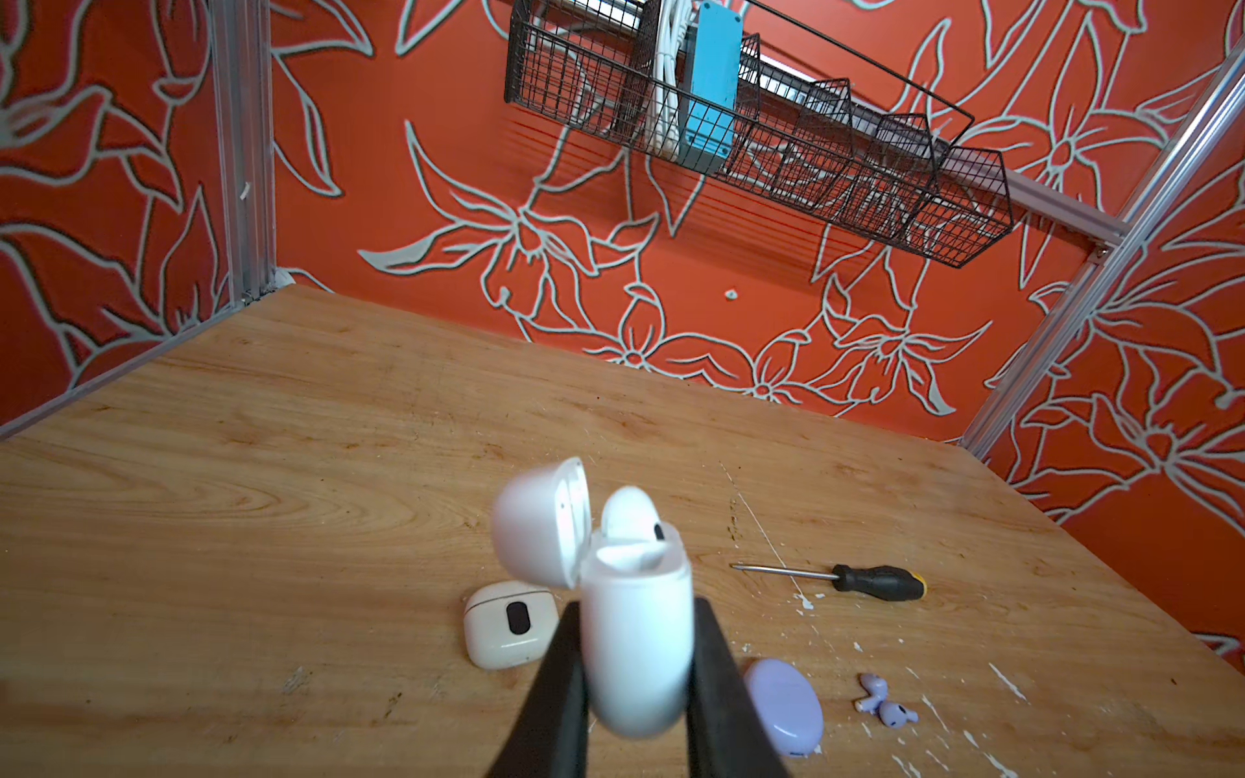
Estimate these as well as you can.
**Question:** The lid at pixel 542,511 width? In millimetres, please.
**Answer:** I'd estimate 20mm.

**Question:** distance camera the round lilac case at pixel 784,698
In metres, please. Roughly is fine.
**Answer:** Its depth is about 0.27m.

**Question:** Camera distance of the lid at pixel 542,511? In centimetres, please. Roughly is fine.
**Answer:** 8cm or so.

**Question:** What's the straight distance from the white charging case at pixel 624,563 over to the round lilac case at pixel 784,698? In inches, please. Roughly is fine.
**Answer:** It's about 10in.

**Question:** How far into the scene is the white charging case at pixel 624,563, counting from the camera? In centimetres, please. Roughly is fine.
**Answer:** Its depth is about 8cm.

